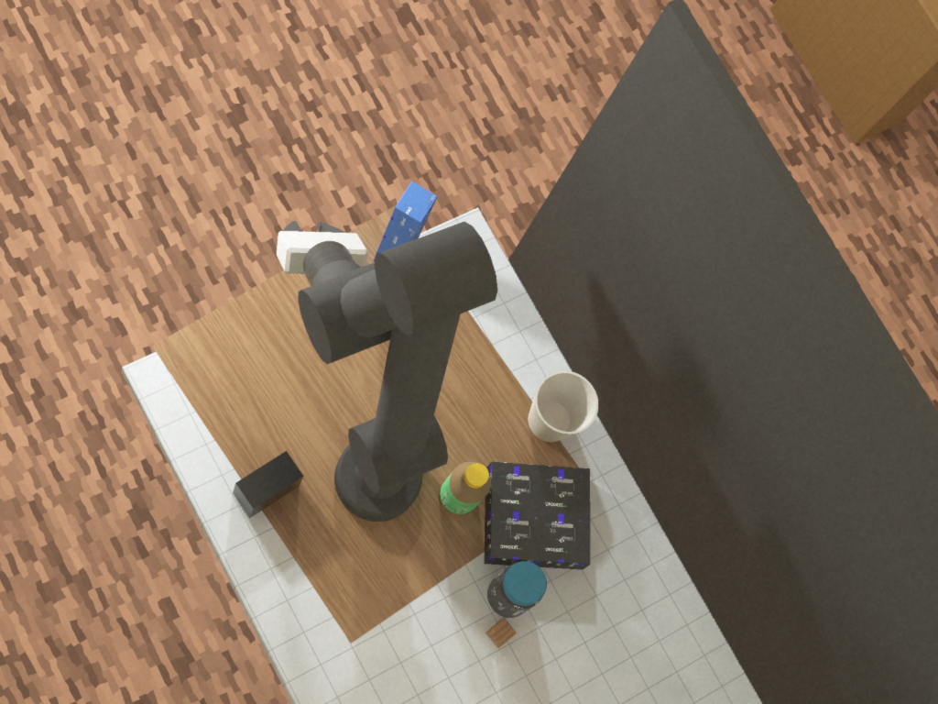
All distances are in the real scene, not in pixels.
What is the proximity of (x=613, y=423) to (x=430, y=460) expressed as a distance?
744mm

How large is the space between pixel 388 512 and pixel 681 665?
449 mm

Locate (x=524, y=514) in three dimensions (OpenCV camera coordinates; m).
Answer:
(0.074, 0.218, 2.152)

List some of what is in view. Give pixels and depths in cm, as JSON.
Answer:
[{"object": "jar", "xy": [517, 589], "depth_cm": 205.4}, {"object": "block", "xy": [500, 632], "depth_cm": 212.2}]

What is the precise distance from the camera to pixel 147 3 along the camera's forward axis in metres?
3.094

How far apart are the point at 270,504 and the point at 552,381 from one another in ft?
1.360

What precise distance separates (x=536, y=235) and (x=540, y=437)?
19.66 inches

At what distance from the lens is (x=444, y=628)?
212.3cm

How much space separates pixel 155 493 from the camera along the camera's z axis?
2.804m

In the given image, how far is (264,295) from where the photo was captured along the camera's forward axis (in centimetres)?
221.6

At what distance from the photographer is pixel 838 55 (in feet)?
10.629

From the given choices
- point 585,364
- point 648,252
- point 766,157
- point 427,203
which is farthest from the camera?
point 585,364

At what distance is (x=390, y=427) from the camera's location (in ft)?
6.181

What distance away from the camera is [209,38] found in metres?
3.098

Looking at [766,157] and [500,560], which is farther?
[500,560]

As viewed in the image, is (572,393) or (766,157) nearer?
(766,157)

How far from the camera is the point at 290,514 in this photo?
6.981 ft

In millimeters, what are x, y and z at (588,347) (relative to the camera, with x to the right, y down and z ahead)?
(195, -7, 2622)
